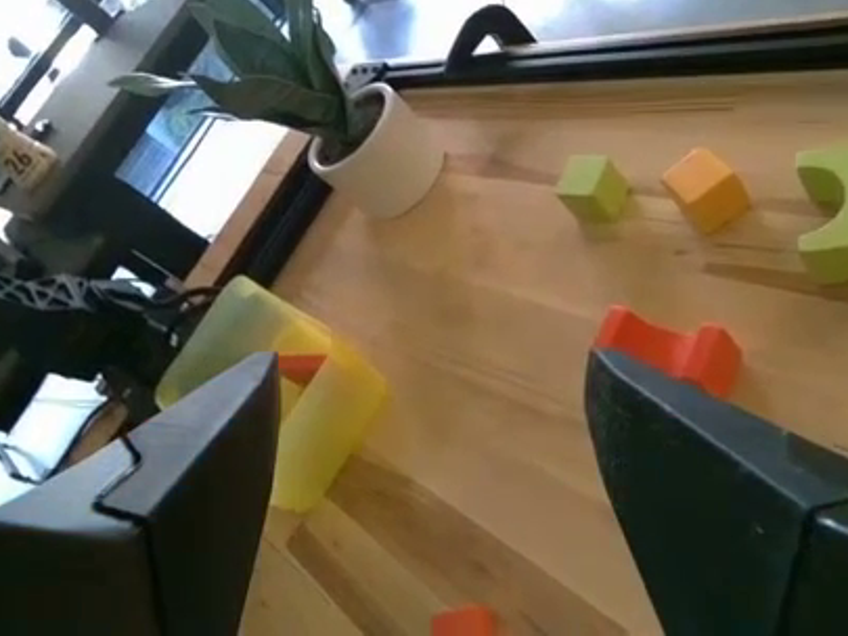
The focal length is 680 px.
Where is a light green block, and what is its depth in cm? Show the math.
Pixel: (593, 185)
Endpoints: (564, 173), (624, 203)
Apparent size = √((624 − 564)² + (203 − 173)²) = 67 px
Real size ≈ 4.2 cm
Depth = focal length × real size / apparent size = 680 × 4.2 / 67 = 42.6 cm
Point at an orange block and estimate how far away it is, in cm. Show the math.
Pixel: (704, 185)
Endpoints: (685, 157), (727, 220)
Apparent size = √((727 − 685)² + (220 − 157)²) = 76 px
Real size ≈ 4.1 cm
Depth = focal length × real size / apparent size = 680 × 4.1 / 76 = 36.7 cm
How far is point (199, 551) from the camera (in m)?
0.071
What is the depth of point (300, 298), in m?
0.632
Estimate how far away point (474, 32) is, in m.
0.618
